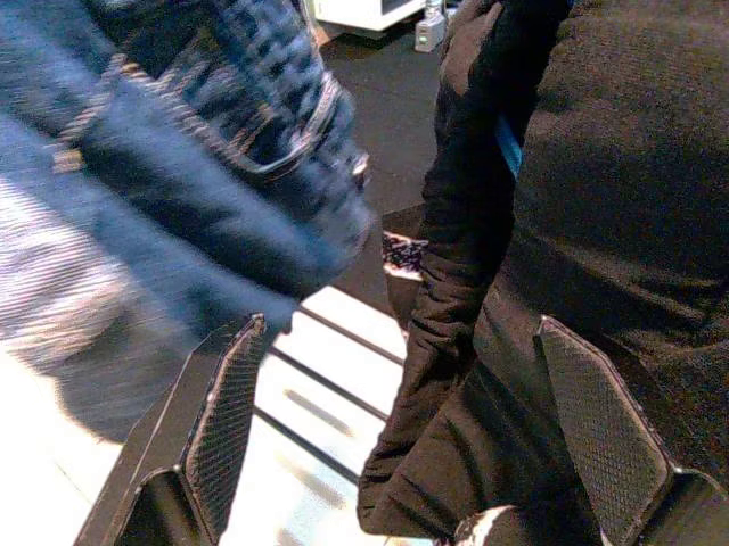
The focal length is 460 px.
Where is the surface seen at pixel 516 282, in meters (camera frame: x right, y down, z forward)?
(0.044, 0.004, 0.132)

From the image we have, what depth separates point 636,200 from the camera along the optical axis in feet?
0.309

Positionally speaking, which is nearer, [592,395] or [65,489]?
[592,395]

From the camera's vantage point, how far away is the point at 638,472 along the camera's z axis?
0.072 meters

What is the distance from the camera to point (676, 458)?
0.067 metres

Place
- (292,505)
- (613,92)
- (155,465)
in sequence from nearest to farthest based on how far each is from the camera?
(155,465)
(613,92)
(292,505)

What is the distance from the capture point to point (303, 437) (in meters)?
0.843

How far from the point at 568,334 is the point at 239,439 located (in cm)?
7.1

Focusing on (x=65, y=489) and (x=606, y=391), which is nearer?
(x=606, y=391)

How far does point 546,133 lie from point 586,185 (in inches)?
0.61

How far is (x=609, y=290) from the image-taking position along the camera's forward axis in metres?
0.104

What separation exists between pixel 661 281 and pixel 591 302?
0.050 ft

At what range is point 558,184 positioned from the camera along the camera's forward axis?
0.106m

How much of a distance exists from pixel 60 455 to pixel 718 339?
105.9 cm

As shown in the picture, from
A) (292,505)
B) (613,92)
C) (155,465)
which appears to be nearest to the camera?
(155,465)

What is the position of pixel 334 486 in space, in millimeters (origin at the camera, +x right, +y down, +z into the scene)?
(-50, 382, 806)

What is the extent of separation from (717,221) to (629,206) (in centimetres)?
1.5

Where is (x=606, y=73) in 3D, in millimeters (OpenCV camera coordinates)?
(50, -40, 93)

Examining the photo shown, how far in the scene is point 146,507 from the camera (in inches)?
2.51

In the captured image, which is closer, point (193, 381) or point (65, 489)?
point (193, 381)

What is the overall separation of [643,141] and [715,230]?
0.022 metres

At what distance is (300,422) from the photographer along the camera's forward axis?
85.2 cm

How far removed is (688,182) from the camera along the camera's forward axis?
8.7 cm
